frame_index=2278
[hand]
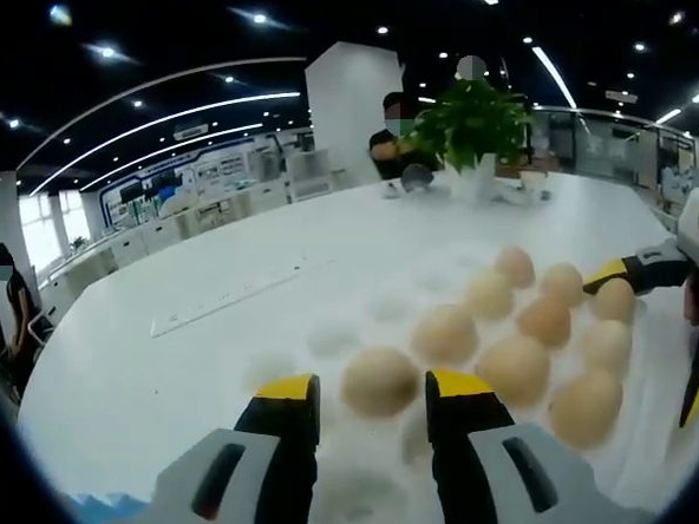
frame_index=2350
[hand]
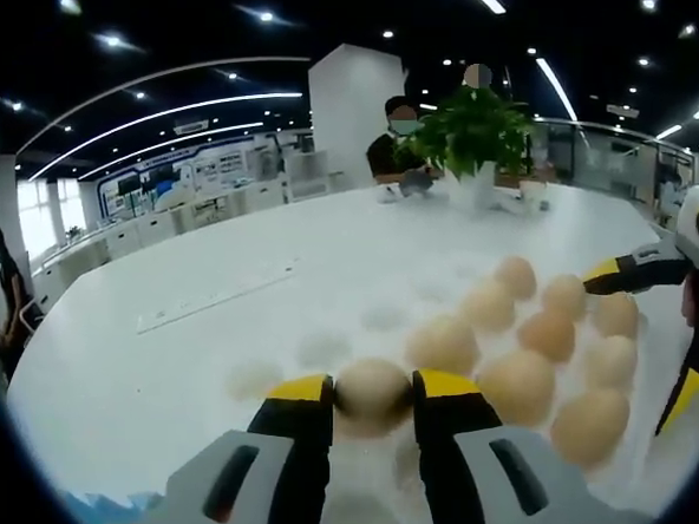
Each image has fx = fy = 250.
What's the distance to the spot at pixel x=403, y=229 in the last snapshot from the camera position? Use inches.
18.6 inches
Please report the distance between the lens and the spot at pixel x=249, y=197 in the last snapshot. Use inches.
91.9 inches
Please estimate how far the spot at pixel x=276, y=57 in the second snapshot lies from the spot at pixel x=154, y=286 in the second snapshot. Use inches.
154.7 inches
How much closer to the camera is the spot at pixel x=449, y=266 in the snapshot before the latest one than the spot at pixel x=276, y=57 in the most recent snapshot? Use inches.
96.4 inches
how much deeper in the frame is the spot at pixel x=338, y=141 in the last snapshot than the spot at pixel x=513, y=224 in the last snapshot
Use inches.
103.9 inches
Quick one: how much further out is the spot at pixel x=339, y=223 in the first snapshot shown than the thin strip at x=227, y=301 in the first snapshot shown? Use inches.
10.0 inches
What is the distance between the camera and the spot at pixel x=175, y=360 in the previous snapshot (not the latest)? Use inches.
8.0 inches
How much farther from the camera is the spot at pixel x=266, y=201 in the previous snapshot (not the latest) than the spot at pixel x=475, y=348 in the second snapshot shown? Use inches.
90.0 inches
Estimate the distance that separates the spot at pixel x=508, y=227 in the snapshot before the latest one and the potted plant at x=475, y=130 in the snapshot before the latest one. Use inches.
9.6 inches
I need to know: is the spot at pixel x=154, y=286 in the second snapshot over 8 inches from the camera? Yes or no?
Yes
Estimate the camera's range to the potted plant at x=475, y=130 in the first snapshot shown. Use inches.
17.9 inches
